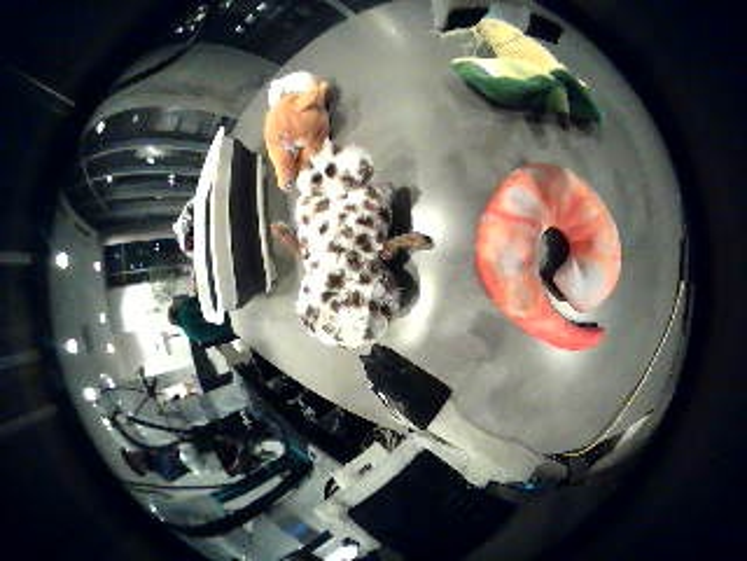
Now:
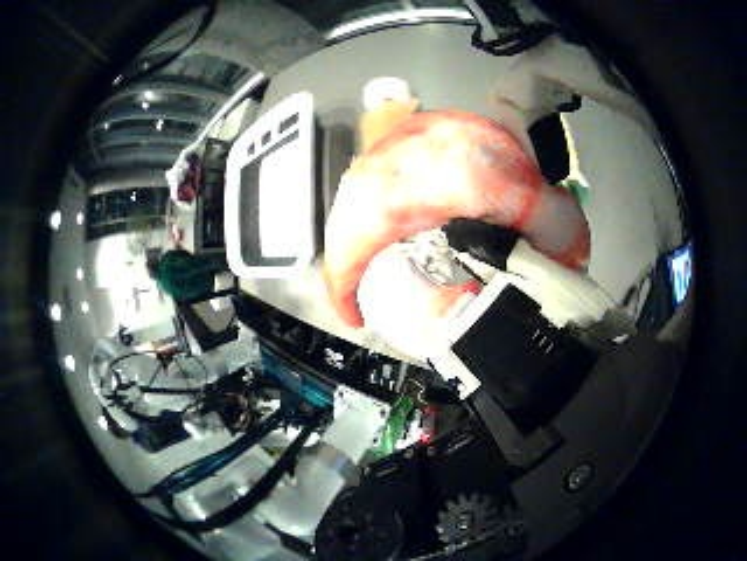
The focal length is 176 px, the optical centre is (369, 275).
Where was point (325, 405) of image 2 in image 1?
[307, 461]
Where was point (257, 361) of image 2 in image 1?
[249, 407]
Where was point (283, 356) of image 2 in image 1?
[262, 403]
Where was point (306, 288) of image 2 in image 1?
[270, 331]
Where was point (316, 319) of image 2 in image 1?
[284, 365]
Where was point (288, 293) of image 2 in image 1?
[260, 336]
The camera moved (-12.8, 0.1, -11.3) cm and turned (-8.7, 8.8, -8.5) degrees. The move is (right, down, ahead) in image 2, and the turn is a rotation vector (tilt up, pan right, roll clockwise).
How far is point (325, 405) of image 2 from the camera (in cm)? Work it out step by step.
In image 1: (307, 461)
Lens distortion: too large to triangulate
Depth: about 41.9 cm
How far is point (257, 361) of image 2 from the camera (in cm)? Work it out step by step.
In image 1: (249, 407)
Lens distortion: too large to triangulate
Depth: about 53.8 cm
